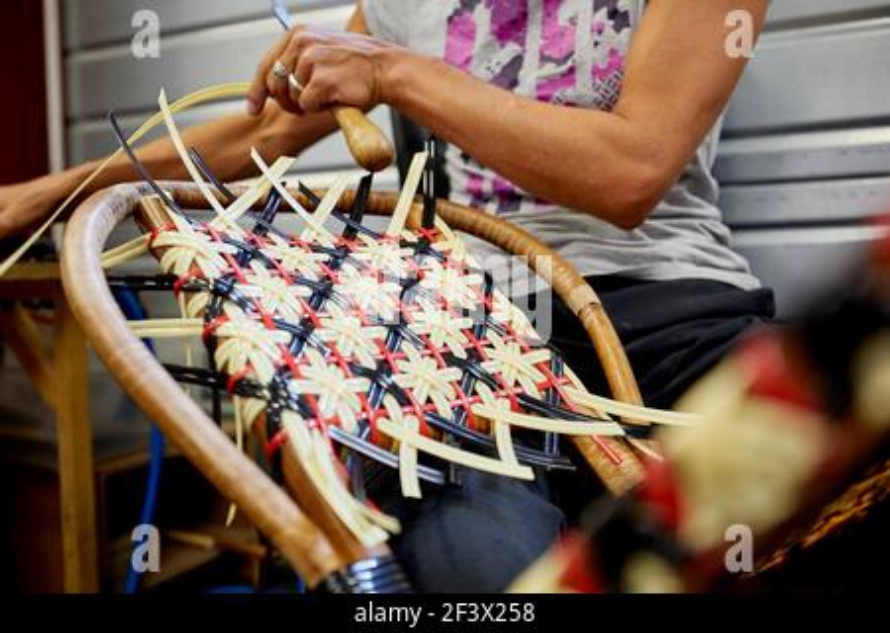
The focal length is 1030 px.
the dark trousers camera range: 76.8 centimeters
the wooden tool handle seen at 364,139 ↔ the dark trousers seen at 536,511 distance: 34.4 centimeters
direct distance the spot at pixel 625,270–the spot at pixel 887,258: 54.2 centimeters
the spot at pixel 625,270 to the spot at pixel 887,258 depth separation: 54.1 centimeters
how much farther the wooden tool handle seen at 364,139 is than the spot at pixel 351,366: 14.1 centimeters
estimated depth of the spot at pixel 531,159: 89.9 centimeters
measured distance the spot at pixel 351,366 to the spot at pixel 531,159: 27.9 centimeters
